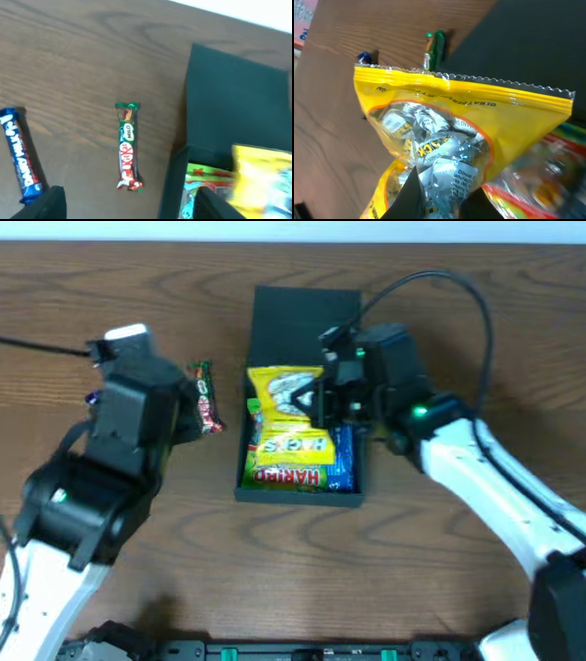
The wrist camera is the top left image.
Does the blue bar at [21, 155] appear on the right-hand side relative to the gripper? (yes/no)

no

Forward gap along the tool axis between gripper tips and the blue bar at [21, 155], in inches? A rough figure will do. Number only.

8

